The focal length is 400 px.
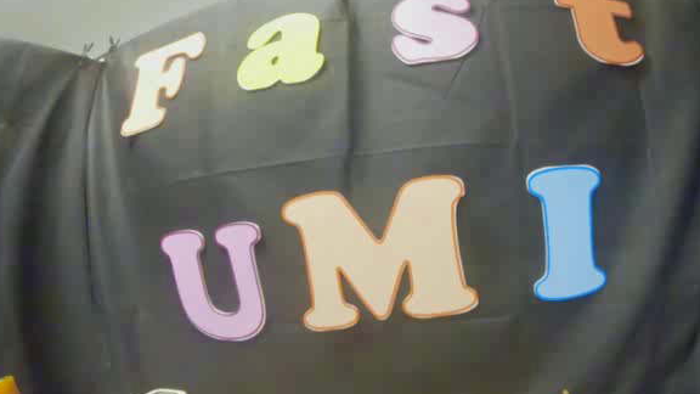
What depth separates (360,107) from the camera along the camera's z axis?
2.907ft

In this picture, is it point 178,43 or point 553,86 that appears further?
point 178,43

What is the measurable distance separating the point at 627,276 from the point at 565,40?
70.9 centimetres

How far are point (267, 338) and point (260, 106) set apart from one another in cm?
64.2

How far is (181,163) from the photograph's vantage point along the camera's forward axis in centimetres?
98.6

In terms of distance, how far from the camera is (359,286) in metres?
0.820

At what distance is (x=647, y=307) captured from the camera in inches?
27.50

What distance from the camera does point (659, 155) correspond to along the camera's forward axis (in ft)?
2.452

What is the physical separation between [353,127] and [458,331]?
1.880 feet

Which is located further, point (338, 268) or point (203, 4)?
point (203, 4)

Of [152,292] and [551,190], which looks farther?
[152,292]

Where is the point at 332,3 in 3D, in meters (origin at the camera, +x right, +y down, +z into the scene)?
(-0.081, -0.622, 0.978)

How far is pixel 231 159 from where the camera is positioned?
3.112ft

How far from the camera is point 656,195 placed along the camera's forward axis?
0.733 m

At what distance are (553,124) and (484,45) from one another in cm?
28.5

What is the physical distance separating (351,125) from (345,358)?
0.600m

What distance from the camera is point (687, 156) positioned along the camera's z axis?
69.4cm

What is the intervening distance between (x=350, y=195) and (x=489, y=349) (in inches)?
19.81

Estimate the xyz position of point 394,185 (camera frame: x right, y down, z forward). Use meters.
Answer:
(0.095, -0.029, 0.849)

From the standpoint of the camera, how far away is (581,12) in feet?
2.731

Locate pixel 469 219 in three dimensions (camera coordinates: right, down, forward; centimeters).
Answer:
(25.9, 5.2, 81.9)
